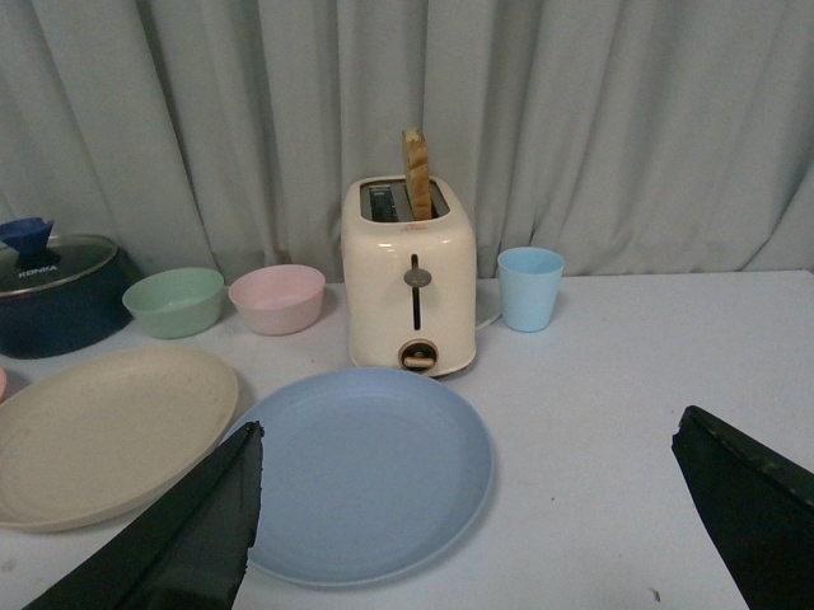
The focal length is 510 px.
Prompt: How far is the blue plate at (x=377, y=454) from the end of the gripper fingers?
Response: 0.359 m

